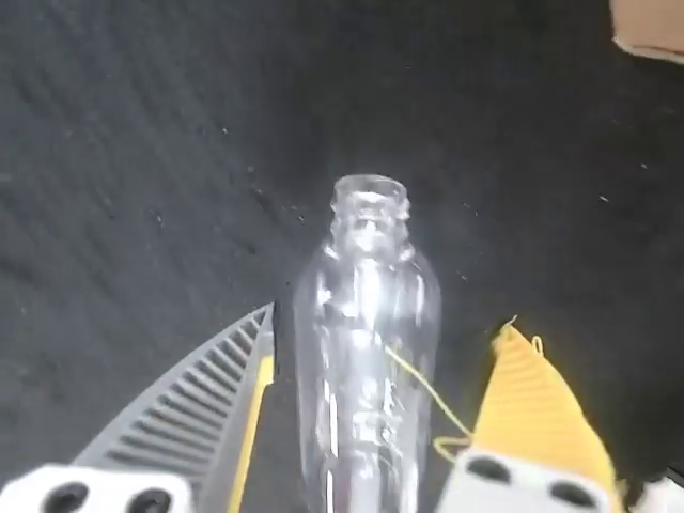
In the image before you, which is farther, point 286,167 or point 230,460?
point 286,167

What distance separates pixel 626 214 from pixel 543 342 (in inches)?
2.02

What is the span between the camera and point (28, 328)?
167 mm

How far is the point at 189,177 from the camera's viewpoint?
14.5 cm

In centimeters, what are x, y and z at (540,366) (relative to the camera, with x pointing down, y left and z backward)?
(2.6, -4.6, -10.7)

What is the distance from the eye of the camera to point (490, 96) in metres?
0.136

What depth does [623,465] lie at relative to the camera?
0.198 metres

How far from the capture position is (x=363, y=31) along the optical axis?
128 mm

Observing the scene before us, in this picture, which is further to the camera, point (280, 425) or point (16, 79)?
point (280, 425)

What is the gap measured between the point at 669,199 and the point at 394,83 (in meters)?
0.093

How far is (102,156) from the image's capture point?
14.2cm

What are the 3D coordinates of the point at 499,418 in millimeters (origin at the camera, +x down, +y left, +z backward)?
(32, -32, -93)

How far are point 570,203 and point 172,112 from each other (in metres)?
0.121

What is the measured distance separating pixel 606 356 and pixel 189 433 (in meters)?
0.152

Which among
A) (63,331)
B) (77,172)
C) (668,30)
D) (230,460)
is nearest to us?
(230,460)

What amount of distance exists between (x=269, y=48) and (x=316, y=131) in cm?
2.5

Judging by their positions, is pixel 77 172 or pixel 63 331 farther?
pixel 63 331

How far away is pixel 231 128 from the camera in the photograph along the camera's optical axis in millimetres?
139

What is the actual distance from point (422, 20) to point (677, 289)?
0.403ft

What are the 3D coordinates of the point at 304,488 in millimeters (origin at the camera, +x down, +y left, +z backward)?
(99, 11, -203)

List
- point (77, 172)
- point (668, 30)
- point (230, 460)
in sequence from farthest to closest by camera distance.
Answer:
point (77, 172) → point (668, 30) → point (230, 460)

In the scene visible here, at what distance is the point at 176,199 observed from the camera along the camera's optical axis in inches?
5.81

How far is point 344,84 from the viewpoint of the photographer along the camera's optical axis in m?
0.134
